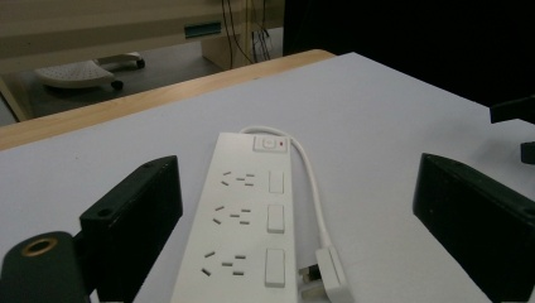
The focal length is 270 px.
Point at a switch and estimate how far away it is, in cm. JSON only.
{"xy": [274, 254], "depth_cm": 21.0}
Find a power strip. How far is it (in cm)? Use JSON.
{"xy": [239, 265], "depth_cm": 20.2}
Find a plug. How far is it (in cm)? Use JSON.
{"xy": [326, 272], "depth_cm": 19.5}
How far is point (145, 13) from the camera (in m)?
1.249
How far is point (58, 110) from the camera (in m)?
1.457
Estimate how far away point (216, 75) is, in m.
0.547
